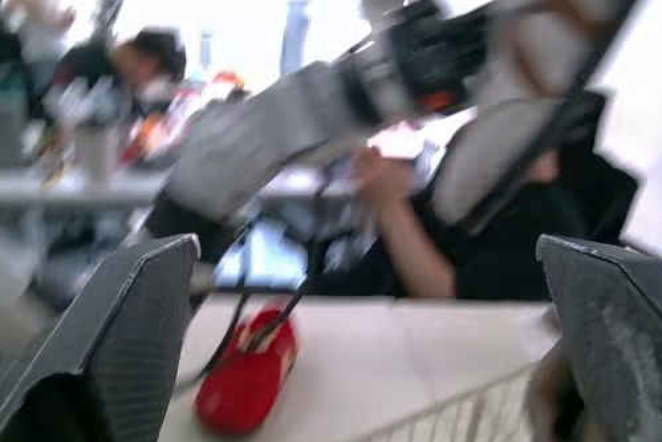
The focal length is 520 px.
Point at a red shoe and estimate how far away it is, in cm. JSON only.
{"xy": [236, 398], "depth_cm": 50.1}
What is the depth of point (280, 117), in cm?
30.4
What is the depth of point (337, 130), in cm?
29.6
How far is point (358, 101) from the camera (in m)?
0.29
